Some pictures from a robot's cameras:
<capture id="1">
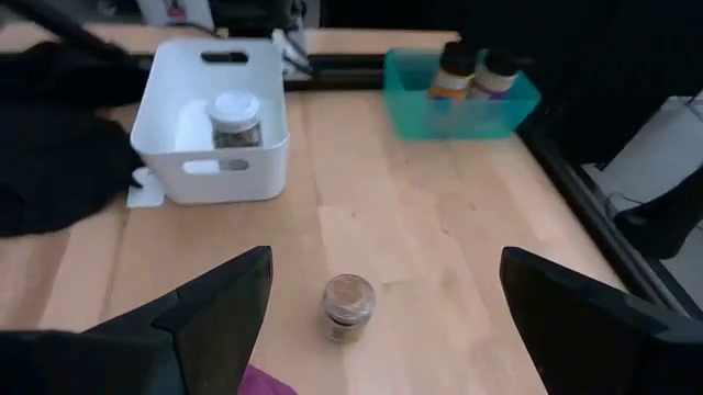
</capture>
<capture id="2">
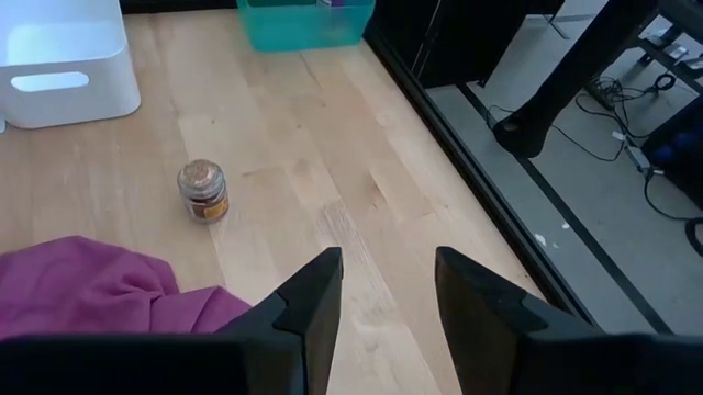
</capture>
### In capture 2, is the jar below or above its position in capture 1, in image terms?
above

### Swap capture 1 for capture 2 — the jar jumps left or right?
left

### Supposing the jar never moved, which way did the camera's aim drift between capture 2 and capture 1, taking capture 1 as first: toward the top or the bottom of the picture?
the bottom

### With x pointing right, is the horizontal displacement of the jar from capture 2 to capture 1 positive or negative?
positive

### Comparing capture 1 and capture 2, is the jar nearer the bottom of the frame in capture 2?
no

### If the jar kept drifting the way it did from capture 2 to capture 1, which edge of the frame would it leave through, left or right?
right

